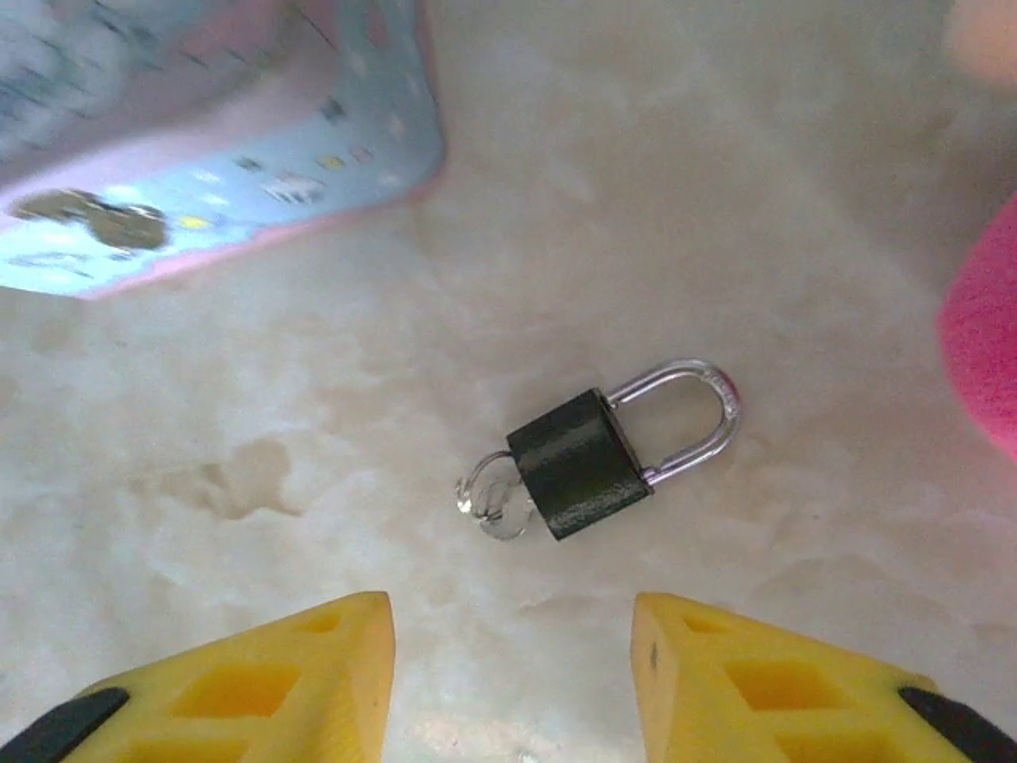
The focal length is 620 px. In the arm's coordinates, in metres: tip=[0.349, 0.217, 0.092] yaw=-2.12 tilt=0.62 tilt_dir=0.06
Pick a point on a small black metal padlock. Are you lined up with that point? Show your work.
Small black metal padlock: pixel (580, 469)
Where the gripper would land if lowered straight down: (630, 522)
Offset right in the picture: about -0.010 m
Offset up in the picture: about 0.016 m
Picture right, in the arm's axes = (cos(yaw), sin(yaw)) = (cos(-2.12), sin(-2.12)) = (-0.522, -0.853)
Picture up, in the arm's axes = (-sin(yaw), cos(yaw)) = (0.853, -0.522)
Move = offset right * picture right + offset up * picture up = -0.010 * (-0.522, -0.853) + 0.016 * (0.853, -0.522) = (0.019, 0.000) m
Target = tip + move = (0.349, 0.217) + (0.019, 0.000) = (0.368, 0.217) m
Distance to move = sqrt(0.019^2 + 0.000^2) = 0.019 m
Lined up (within 0.02 m)? 0.019 < 0.02, so yes
